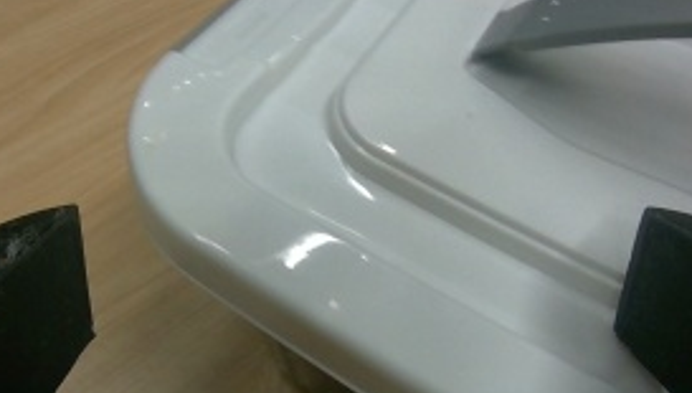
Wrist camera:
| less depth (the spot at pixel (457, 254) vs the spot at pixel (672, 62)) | spot at pixel (457, 254) |
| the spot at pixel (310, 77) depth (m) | 0.15 |
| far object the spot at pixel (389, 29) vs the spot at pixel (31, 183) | spot at pixel (31, 183) |
